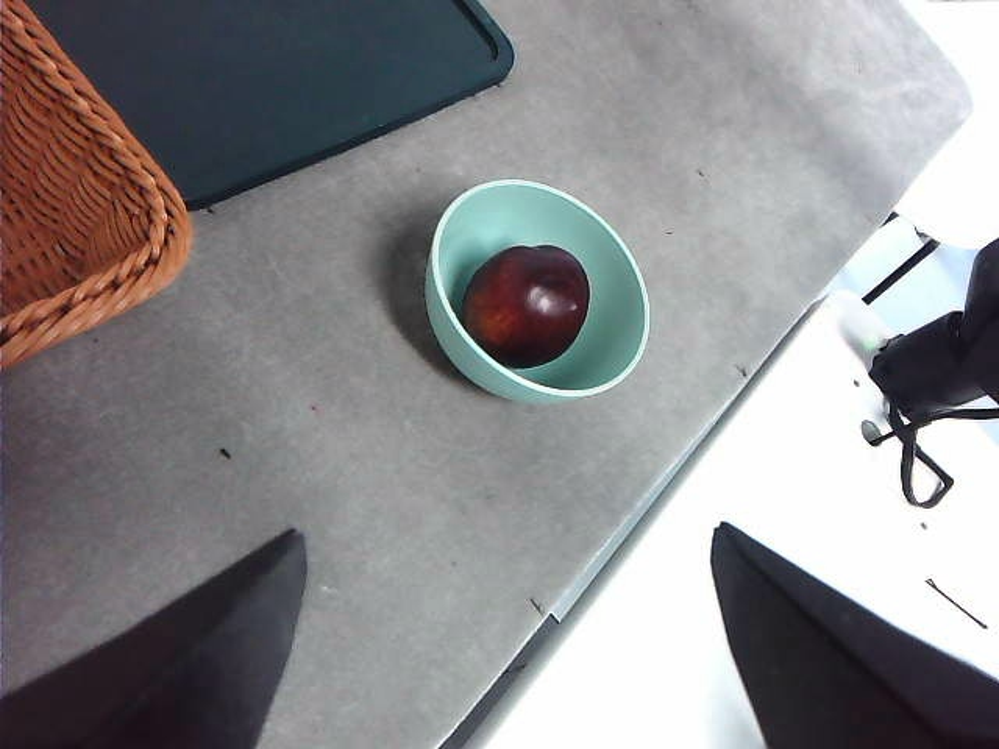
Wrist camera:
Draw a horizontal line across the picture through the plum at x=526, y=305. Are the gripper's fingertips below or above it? below
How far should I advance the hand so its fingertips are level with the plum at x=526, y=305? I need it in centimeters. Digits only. 22.8
